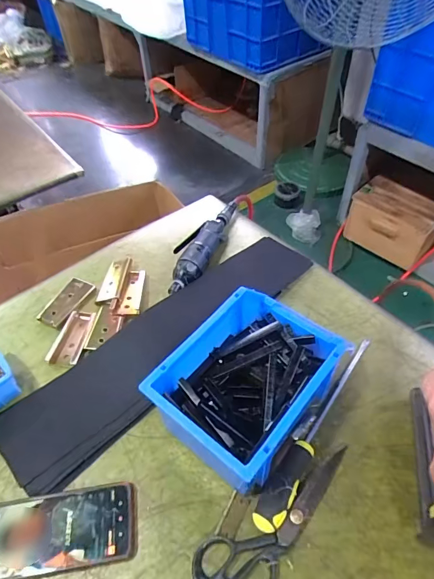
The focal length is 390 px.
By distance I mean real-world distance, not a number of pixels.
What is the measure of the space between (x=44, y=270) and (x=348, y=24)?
1.25 metres

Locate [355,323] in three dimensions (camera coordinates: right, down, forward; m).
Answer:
(0.215, 0.053, 0.602)

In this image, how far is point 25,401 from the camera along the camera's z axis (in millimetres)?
534

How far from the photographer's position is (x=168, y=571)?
40.6 centimetres

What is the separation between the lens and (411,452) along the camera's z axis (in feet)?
1.55

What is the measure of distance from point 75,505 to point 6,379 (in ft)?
0.61

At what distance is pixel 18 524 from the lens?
42.5 cm

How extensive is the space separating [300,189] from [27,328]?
158.4cm

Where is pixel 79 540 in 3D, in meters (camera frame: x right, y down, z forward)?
(-0.148, 0.271, 0.417)

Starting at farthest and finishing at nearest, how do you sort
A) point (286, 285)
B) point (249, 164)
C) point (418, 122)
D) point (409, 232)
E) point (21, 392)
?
point (249, 164) > point (409, 232) > point (418, 122) > point (286, 285) > point (21, 392)

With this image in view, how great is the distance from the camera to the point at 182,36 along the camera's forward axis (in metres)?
1.82

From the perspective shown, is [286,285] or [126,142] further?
[126,142]

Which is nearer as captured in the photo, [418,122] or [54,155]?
[418,122]

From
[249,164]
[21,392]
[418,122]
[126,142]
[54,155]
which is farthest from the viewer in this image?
[126,142]

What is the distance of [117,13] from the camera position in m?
1.94

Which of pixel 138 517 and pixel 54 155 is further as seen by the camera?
pixel 54 155

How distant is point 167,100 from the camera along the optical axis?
2309 mm

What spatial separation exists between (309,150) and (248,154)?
0.34 metres

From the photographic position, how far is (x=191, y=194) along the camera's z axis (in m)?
2.01

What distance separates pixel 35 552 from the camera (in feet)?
1.35

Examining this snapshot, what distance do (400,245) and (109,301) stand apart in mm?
1298

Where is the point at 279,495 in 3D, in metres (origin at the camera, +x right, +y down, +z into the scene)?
(0.069, 0.225, 0.422)

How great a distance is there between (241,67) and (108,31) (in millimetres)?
881
